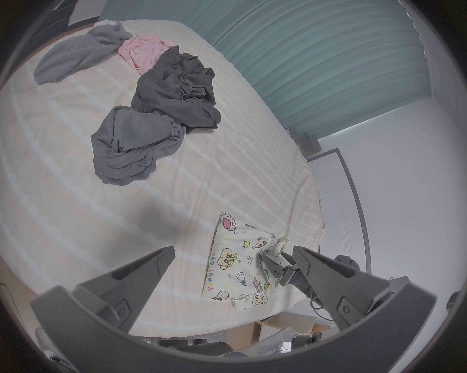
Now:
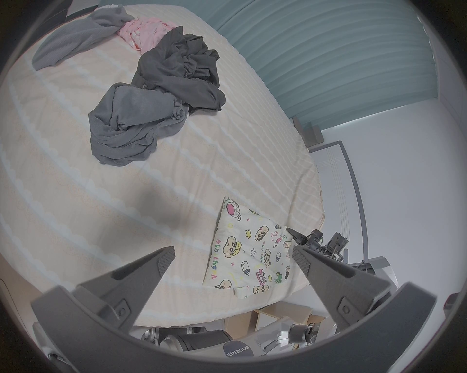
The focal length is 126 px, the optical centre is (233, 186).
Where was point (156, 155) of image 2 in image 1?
[156, 174]
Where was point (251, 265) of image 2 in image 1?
[248, 276]
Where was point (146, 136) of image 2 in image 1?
[146, 157]
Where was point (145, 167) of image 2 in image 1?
[145, 186]
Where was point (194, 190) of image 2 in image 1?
[192, 207]
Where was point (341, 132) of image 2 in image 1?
[338, 140]
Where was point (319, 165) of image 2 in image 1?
[317, 174]
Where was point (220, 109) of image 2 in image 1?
[216, 127]
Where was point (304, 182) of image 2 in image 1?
[302, 192]
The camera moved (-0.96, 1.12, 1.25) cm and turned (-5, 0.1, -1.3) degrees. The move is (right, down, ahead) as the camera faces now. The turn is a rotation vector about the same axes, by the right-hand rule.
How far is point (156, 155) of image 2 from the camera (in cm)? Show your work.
Same point in image 1: (156, 174)
Lens distortion: too large to triangulate
Estimated depth ~ 20.9 cm
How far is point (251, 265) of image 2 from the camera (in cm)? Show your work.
Same point in image 1: (248, 276)
Lens distortion: too large to triangulate
Estimated depth ~ 27.1 cm
